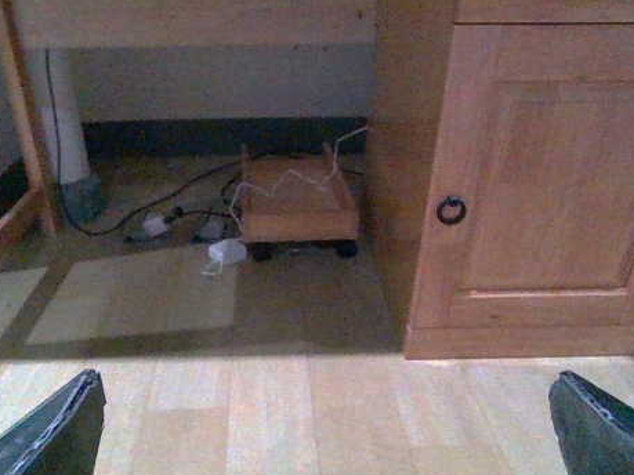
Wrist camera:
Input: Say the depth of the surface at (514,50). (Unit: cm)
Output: Approximately 72.2 cm.
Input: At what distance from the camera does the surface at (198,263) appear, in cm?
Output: Approximately 118.0 cm.
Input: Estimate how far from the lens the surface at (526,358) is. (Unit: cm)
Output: Approximately 94.0 cm.
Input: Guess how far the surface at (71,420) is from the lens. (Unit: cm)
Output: Approximately 8.1 cm.
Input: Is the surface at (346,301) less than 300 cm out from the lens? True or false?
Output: True.
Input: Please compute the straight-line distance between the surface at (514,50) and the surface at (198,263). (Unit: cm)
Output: Approximately 74.1 cm.
